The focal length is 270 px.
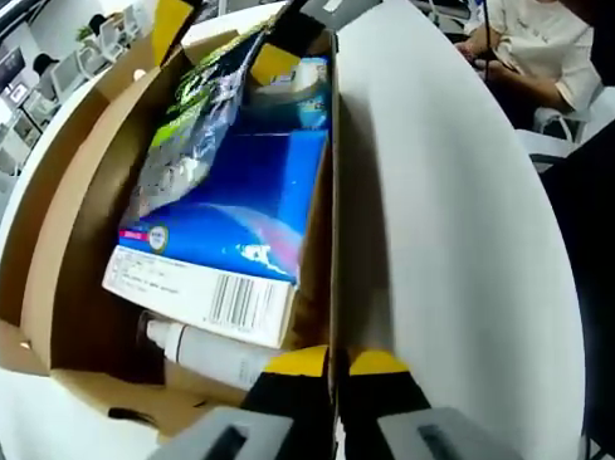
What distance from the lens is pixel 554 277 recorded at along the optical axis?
0.14 meters

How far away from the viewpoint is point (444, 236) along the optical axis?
6.89 inches

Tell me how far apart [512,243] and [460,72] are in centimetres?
24.8

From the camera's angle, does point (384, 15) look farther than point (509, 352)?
Yes

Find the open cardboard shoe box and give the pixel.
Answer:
(59, 251)

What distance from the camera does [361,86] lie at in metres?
0.26

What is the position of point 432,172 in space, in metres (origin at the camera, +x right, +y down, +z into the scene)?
(0.103, -0.048, 0.200)

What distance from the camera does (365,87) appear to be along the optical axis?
10.25 inches

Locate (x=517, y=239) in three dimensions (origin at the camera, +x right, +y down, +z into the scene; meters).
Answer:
(0.166, 0.008, 0.163)

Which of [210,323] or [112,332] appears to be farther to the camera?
[112,332]

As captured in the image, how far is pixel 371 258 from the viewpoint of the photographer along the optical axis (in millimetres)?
178

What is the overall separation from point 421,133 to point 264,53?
0.17m

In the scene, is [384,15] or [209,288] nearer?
[209,288]

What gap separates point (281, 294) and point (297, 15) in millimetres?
132

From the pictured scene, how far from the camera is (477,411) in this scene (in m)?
0.12

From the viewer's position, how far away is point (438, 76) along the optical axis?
26.1 centimetres

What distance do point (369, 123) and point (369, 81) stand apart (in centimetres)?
7.8

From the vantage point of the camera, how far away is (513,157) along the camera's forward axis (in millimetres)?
196
